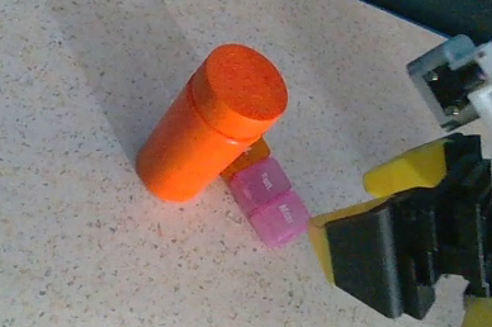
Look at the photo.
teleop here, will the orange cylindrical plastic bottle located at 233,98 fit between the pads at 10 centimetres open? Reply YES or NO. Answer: YES
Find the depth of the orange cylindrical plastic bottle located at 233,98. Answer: 254 millimetres
